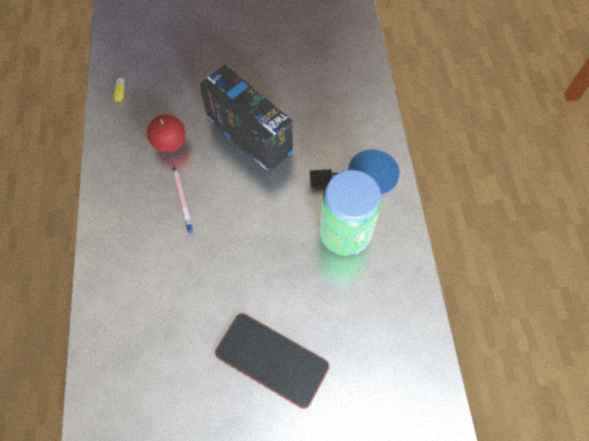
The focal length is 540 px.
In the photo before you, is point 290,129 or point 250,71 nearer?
point 290,129

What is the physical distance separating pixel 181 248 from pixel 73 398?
0.864 feet

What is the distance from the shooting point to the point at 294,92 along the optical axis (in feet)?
3.23

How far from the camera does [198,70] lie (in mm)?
1007

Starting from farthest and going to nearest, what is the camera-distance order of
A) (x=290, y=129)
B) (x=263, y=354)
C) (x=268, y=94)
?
(x=268, y=94) → (x=290, y=129) → (x=263, y=354)

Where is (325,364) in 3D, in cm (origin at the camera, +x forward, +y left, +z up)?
(77.3, -4.4, -20.5)

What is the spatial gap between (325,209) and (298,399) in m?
0.27

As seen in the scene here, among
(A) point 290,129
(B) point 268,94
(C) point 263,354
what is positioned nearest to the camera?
(C) point 263,354

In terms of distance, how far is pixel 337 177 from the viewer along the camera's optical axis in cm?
75.2

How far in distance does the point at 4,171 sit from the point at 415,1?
1.67 meters

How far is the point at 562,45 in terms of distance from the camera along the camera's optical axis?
205.5cm

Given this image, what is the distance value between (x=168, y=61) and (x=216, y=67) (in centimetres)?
9.3

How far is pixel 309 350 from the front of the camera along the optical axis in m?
0.78

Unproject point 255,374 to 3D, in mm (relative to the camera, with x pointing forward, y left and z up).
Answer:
(767, 55, -218)

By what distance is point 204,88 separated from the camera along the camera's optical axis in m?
0.87

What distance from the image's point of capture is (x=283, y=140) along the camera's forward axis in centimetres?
86.8

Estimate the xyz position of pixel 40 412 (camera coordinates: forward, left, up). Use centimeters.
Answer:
(151.3, 71.0, -53.6)

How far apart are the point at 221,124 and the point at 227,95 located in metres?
0.07

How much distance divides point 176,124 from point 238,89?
121mm

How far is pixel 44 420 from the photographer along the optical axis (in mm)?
1504

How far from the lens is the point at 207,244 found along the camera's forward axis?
859 millimetres

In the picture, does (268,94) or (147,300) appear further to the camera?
(268,94)

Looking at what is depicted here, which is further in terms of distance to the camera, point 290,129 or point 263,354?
point 290,129
